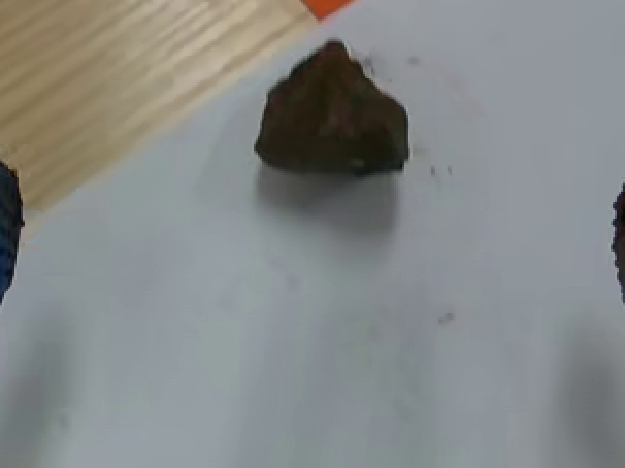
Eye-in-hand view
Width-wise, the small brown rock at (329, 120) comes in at 0.02 m.
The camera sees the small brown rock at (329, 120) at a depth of 0.13 m.
